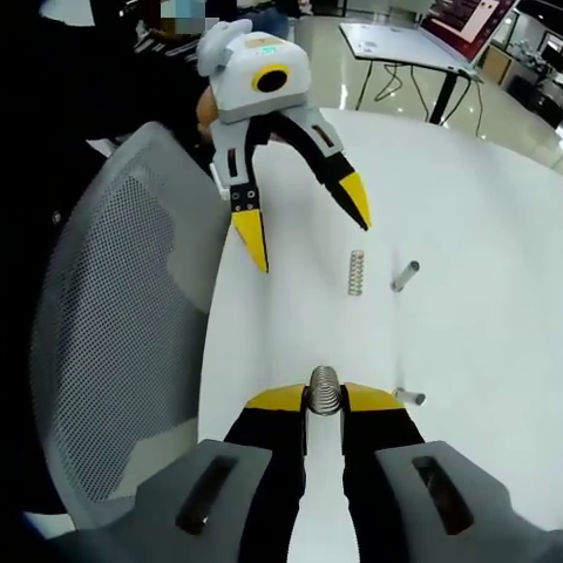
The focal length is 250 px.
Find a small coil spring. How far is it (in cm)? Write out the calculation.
Position in the image: (357, 257)
Edges: (355, 296), (357, 250)
Size in pixels = sqrt((357 - 355)**2 + (296 - 250)**2) = 46 px
Actual size ~ 5.6 cm
Depth = focal length * actual size / size in pixels = 250 * 5.6 / 46 = 30.4 cm
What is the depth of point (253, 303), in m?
0.28
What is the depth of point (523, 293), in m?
0.28
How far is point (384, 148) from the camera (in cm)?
38.4
